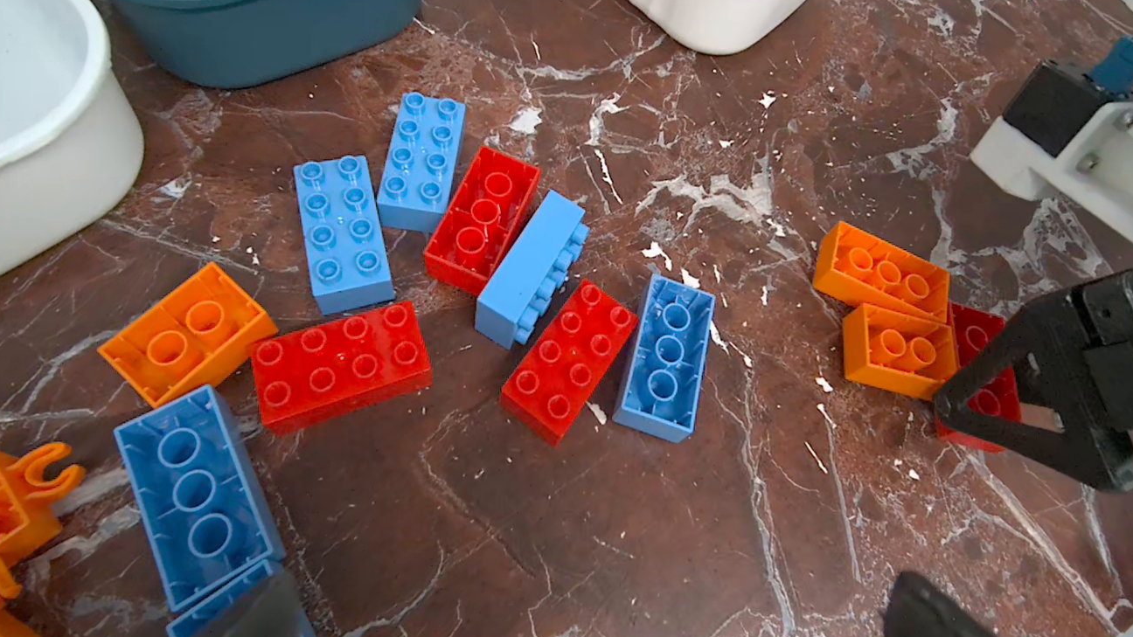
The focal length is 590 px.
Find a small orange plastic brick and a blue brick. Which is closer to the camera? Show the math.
Small orange plastic brick: at (187, 342), depth ≈ 22.5 cm
Blue brick: at (211, 528), depth ≈ 20.2 cm
Comparison: 20.2 < 22.5
Answer: blue brick
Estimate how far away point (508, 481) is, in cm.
24.7
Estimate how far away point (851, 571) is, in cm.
25.7
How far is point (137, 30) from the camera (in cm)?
26.0
